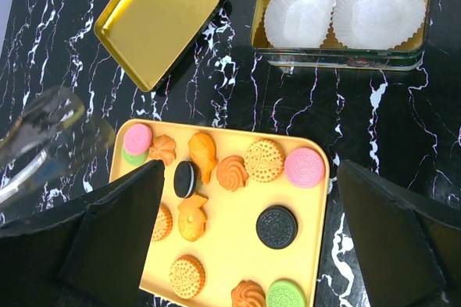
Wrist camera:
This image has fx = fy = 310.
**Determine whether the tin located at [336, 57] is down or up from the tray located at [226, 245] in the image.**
up

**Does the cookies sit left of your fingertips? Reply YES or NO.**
NO

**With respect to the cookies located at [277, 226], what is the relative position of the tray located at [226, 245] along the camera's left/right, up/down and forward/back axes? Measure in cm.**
left 5.8, then down 3.4, then forward 3.4

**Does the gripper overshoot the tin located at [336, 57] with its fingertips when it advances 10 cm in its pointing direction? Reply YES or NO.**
NO

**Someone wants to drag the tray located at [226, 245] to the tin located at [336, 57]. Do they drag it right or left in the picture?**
right

